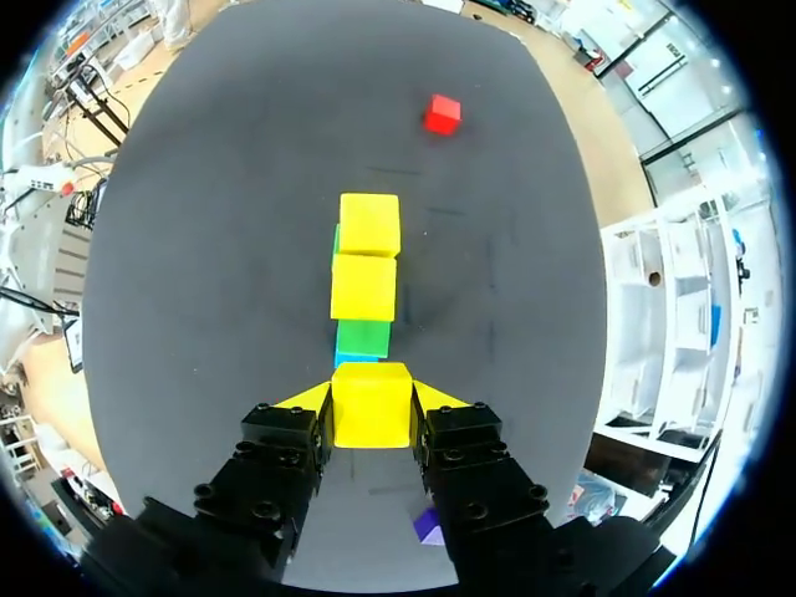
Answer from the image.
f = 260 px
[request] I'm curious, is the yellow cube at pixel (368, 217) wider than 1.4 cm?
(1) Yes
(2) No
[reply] 1
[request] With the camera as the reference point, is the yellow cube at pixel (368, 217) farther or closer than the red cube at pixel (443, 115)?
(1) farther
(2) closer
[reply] 2
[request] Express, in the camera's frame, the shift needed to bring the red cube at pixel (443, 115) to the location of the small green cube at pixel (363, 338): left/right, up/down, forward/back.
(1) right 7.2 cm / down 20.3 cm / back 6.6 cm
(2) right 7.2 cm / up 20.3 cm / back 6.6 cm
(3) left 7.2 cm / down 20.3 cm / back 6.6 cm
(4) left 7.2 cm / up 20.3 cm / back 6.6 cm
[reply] 3
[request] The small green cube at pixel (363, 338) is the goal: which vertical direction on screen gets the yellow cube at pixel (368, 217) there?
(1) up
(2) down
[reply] 2
